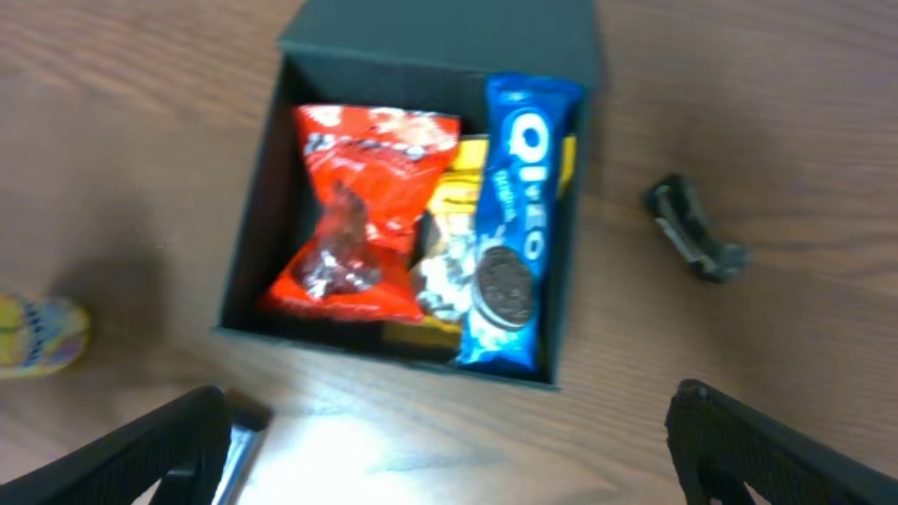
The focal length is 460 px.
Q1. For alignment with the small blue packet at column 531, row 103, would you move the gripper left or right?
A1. Right, no doubt.

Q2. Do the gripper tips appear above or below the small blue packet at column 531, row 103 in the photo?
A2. In the photo, the gripper tips are below the small blue packet at column 531, row 103.

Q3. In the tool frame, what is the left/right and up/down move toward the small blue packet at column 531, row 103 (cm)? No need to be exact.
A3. Shift 5 cm right and 4 cm up.

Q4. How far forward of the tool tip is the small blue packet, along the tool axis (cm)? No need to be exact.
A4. That'd be 20 cm.

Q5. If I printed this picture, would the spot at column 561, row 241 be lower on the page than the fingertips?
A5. No.

